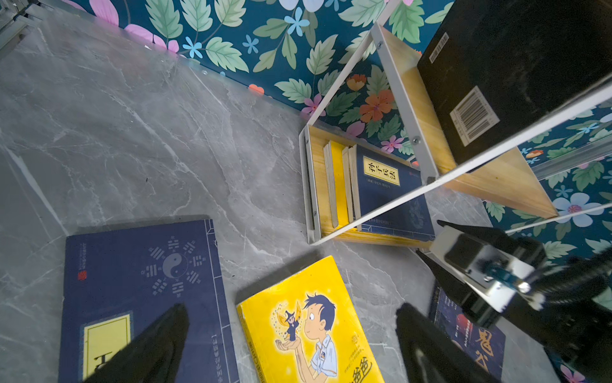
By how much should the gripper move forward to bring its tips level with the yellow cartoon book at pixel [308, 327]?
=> 10.8 cm in the pointing direction.
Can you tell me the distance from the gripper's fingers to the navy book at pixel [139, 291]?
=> 18.8 cm away.
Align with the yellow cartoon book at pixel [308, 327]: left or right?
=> Right, as far as I can tell.
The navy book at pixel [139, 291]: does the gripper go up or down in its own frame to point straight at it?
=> The gripper should go down.
